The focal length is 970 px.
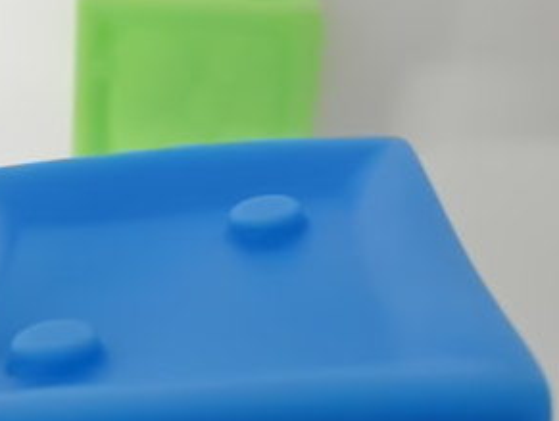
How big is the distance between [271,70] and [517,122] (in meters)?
0.091

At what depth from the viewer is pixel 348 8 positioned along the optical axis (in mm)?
256

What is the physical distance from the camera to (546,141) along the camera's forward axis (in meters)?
0.273

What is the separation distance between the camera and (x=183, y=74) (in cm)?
20.7

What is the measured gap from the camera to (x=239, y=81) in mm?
208

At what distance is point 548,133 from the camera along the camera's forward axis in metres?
0.272

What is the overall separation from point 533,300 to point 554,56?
0.072 m

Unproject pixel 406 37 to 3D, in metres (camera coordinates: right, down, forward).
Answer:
(0.034, -0.046, 0.260)

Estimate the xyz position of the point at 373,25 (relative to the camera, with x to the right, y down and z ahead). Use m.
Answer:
(0.025, -0.049, 0.258)

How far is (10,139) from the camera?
26.3 cm

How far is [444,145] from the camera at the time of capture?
0.891 ft

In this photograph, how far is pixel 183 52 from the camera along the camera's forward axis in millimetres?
205

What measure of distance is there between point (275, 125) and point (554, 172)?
100 millimetres

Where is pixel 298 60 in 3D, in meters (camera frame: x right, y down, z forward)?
(0.004, -0.032, 0.207)

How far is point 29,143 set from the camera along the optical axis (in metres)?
0.263
